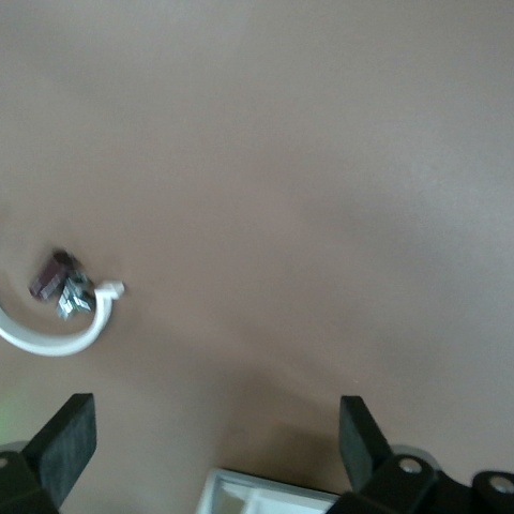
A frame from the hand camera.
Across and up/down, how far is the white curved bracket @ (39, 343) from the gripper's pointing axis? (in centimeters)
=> 25.3 centimeters left, 7.5 centimeters down
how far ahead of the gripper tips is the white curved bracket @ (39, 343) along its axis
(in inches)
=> 14.2 inches
